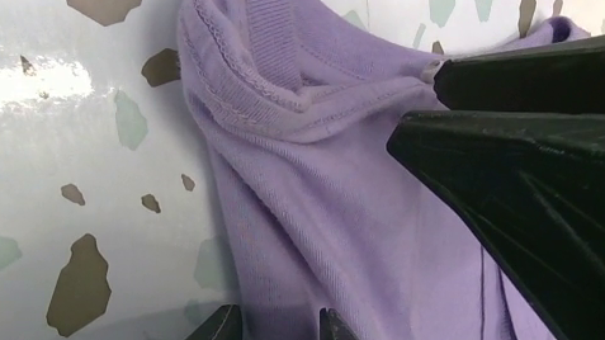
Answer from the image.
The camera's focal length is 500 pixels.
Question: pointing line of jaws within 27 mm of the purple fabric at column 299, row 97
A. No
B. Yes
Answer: A

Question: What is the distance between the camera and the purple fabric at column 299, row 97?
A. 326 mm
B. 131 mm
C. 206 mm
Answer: B

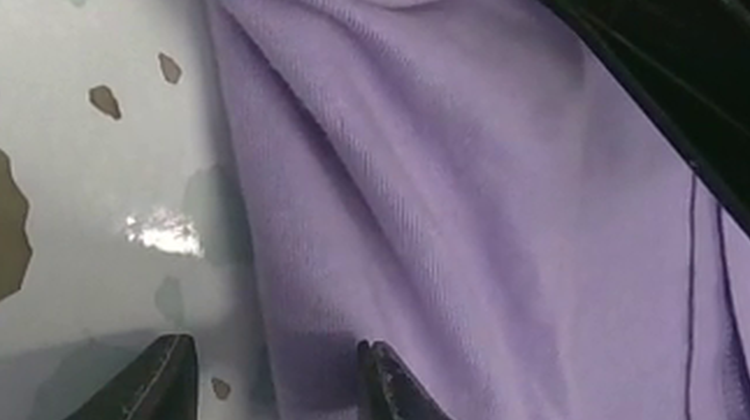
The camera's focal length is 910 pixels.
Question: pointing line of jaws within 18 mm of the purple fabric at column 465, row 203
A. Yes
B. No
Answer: B

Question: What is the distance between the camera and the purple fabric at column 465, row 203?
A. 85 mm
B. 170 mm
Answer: B

